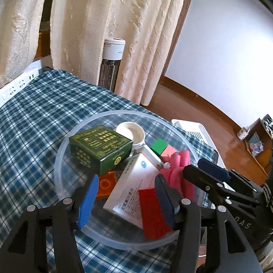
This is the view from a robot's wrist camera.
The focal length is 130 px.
Q1. Could you estimate how much farther the green-and-pink block located at 162,147 is from the camera than the orange brick located at 107,185, in centimetres?
A1. 5.0

Q2. how far is the orange brick located at 107,185 from the white cup located at 131,132 in real life
Give it in centimetres.
A2. 10.3

Q3. Tell me how far into the scene the green printed box located at 100,147 sits, measured from the camera. Give it in centimetres.
A3. 15.4

Q4. depth of the red flat block located at 153,212
Give it in centimetres.
A4. 12.3

